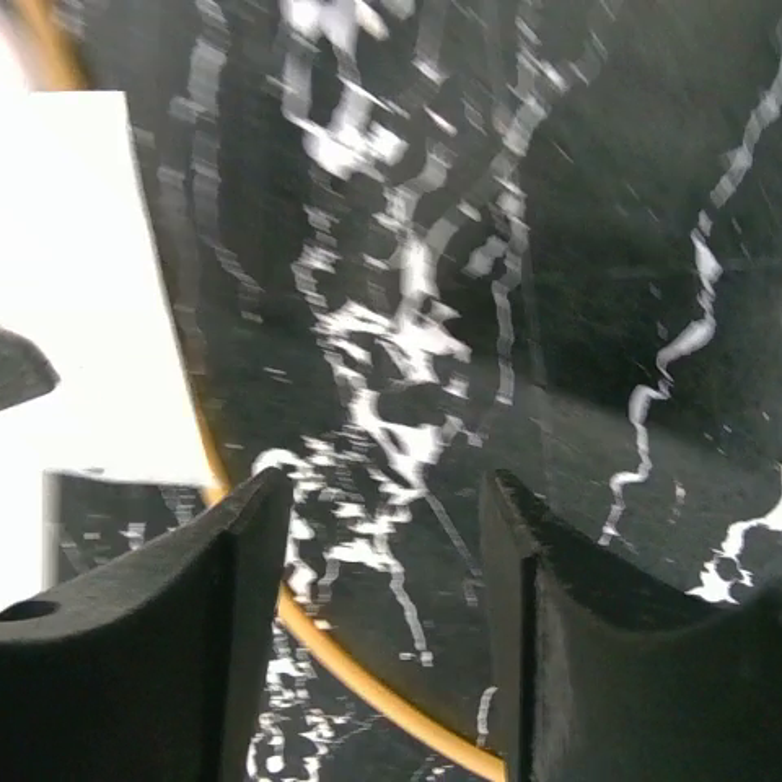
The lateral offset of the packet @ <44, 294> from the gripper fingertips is 121 millimeters left.
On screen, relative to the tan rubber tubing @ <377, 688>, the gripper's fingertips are higher.
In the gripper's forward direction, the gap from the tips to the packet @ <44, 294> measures 104 millimeters.
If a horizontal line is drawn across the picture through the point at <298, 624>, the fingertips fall above it.
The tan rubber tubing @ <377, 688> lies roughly 141 millimeters from the fingertips.
